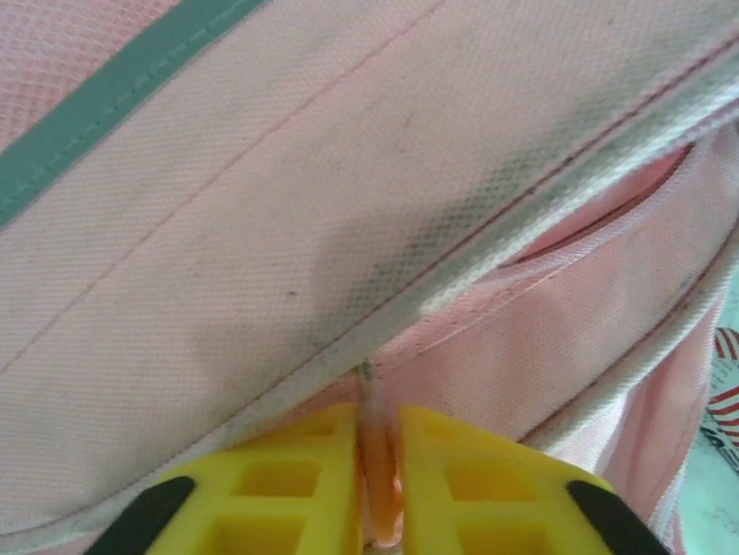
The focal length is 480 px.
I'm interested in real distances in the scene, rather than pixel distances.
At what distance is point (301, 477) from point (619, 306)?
0.117 metres

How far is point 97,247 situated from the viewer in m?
0.127

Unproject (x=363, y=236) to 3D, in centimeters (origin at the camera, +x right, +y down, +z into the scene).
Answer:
(-0.1, -0.9, 10.8)

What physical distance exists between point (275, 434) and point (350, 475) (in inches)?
0.66

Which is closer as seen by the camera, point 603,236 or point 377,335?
point 377,335

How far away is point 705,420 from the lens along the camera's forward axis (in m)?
0.283

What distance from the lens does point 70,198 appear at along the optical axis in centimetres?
13.6

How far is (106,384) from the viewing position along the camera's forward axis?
12.1cm

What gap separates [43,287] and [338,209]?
85mm

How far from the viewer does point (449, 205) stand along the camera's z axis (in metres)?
0.102

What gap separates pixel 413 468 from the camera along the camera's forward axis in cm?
6.7

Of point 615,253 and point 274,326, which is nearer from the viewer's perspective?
point 274,326

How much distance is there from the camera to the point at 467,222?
0.328 feet

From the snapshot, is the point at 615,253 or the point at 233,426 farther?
the point at 615,253

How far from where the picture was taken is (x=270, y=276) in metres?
0.113

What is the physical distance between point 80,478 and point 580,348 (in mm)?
144

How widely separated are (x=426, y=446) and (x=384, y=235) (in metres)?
0.049

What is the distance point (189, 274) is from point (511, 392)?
0.320 feet

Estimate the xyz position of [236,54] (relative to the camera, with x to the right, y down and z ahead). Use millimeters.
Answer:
(-37, -62, 135)

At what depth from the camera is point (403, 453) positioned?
7.5 cm

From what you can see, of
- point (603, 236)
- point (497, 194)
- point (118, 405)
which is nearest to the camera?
point (497, 194)

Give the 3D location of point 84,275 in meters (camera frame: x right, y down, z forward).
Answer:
(-0.075, 0.000, 0.126)

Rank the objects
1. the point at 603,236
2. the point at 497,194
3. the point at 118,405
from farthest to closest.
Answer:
the point at 603,236 > the point at 118,405 > the point at 497,194
